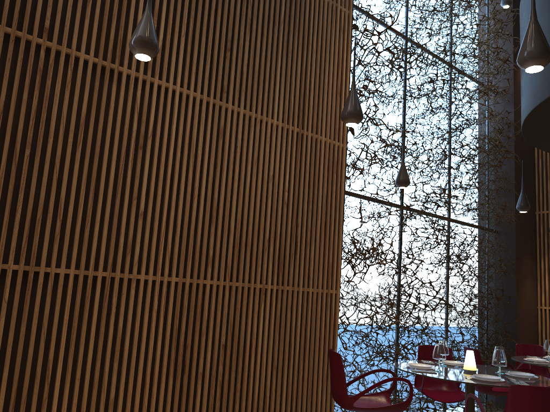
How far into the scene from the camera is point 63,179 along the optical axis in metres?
4.08

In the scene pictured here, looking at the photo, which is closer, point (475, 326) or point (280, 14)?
point (280, 14)

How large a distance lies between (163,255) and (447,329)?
5.61 metres

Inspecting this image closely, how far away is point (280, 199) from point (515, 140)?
6.03 metres

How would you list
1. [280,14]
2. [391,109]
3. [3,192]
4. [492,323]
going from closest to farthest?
[3,192], [280,14], [391,109], [492,323]

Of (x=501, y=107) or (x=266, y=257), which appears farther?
(x=501, y=107)

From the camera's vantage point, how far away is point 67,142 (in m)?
4.16

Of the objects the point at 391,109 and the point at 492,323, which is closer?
the point at 391,109

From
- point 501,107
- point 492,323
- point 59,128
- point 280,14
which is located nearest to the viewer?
point 59,128

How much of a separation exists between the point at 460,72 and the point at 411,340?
16.2ft

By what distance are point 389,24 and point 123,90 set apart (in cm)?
520

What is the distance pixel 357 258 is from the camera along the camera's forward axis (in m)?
6.34

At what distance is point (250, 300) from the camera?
5.16 metres

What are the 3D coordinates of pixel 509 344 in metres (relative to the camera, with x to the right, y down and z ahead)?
(4.30, 2.30, 8.70)

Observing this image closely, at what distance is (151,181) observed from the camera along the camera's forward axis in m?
4.57

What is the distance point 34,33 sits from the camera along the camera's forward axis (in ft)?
13.2

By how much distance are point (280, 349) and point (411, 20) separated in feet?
20.4

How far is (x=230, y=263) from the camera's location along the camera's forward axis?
16.6 feet

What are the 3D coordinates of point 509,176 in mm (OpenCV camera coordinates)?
(4659, -845, 9441)

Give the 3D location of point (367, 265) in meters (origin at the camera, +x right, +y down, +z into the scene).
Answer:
(1.25, 0.64, 6.44)

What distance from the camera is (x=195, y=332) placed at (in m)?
4.74

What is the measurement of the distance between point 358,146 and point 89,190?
422 centimetres

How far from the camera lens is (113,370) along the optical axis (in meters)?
4.22
